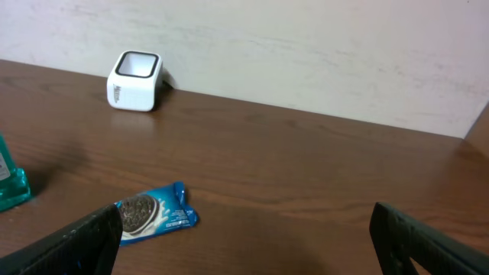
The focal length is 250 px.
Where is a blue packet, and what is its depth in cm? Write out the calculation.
Position in the image: (157, 213)
Edge pixels: (148, 191), (159, 234)
Apparent span = √((159 - 148)² + (234 - 191)²) = 44 px
Actual span ≈ 4.6 cm
Depth = focal length · actual span / apparent span = 250 · 4.6 / 44 = 26.1 cm
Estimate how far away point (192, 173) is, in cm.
36.0
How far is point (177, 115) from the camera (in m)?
0.50
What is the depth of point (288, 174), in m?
0.39
